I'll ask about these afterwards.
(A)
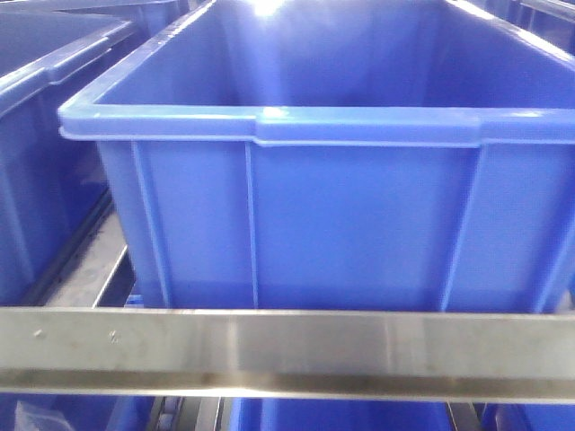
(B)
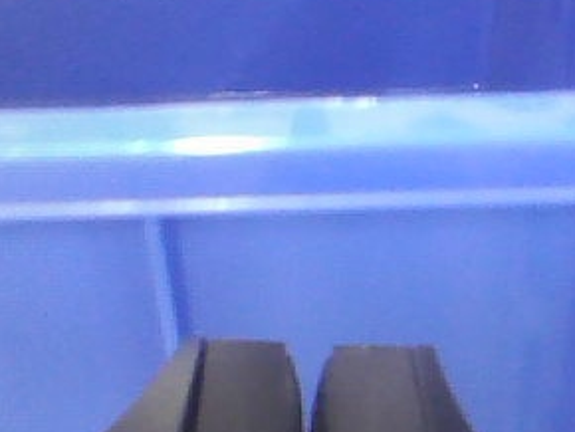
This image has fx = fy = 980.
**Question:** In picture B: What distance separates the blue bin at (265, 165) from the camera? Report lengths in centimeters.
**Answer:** roughly 17.7 centimetres

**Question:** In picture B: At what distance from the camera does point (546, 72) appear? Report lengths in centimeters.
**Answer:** roughly 40.5 centimetres

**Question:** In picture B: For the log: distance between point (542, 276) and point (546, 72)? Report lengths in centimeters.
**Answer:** roughly 21.3 centimetres

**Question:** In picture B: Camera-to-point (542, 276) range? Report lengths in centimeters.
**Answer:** roughly 21.1 centimetres

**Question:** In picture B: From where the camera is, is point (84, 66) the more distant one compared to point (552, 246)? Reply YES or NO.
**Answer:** YES

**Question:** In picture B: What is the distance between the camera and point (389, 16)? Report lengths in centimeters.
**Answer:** roughly 51.3 centimetres

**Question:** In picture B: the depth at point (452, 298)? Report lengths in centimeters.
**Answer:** roughly 21.4 centimetres

